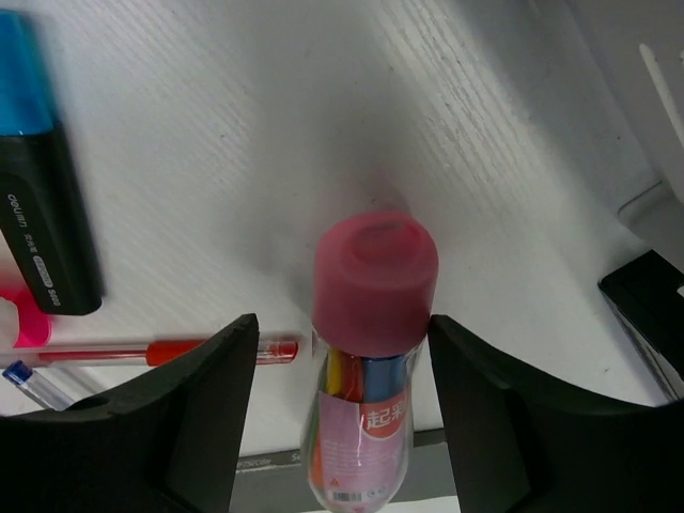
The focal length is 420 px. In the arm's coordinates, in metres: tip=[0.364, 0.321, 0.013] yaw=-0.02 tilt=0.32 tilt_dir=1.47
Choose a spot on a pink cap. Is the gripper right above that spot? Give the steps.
Pink cap: at (369, 354)
Spot straight below the gripper: (341, 325)
Error right in the picture ≈ 0.009 m
Error up in the picture ≈ 0.003 m
Picture right, in the arm's axes = (cos(yaw), sin(yaw)) = (cos(-0.02), sin(-0.02)) = (1.000, -0.020)
Picture up, in the arm's axes = (-sin(yaw), cos(yaw)) = (0.020, 1.000)
Move = error right × picture right + error up × picture up = 0.009 × (1.000, -0.020) + 0.003 × (0.020, 1.000) = (0.009, 0.003) m
Goal = tip + move = (0.364, 0.321) + (0.009, 0.003) = (0.373, 0.324) m
Distance to move = √(0.009² + 0.003²) = 0.009 m
Lined up (within 0.02 m)? 0.009 < 0.02, so yes
